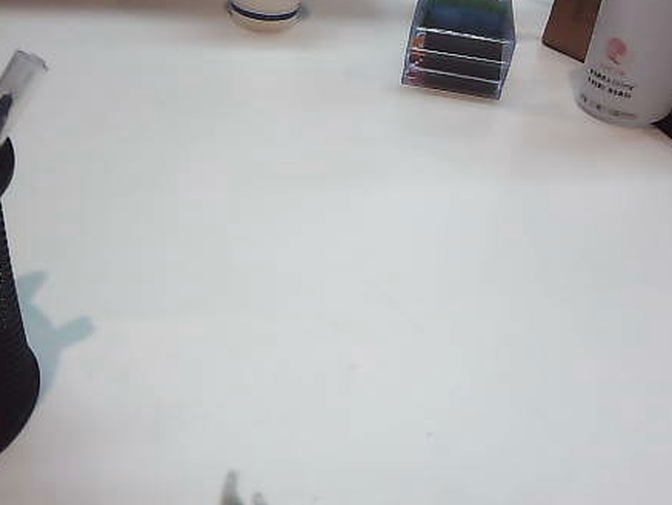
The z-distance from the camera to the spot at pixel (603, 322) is 12.9 inches.
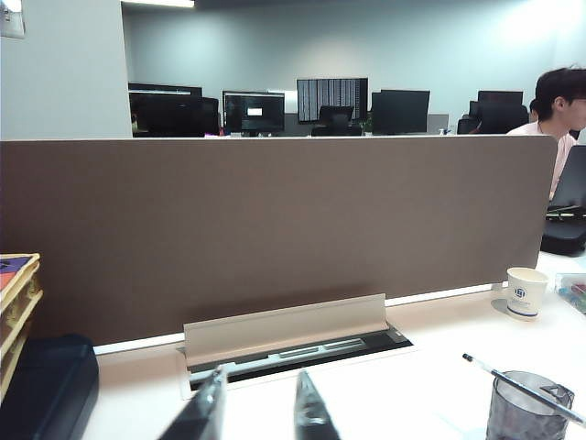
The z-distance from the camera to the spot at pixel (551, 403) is 16.7 inches.
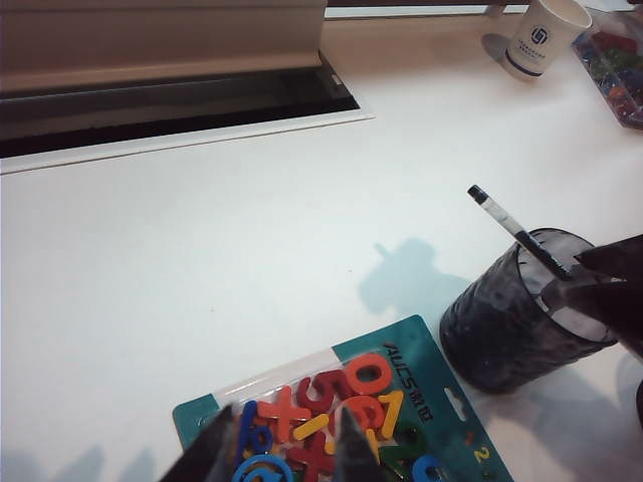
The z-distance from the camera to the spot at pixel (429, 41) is 22.4 inches.
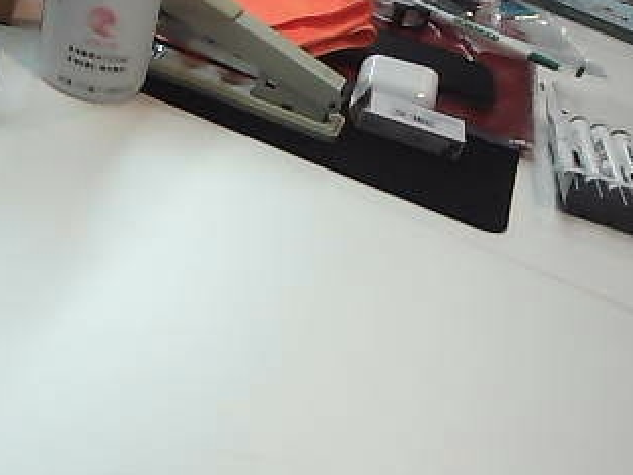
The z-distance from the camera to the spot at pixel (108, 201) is 17.7 inches.
